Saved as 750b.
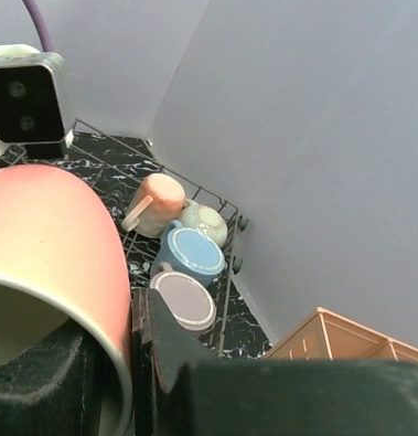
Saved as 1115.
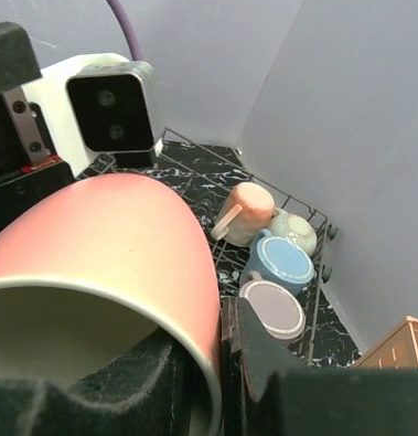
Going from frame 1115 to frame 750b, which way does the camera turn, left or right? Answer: Right
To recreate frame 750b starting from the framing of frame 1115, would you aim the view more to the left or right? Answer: Right
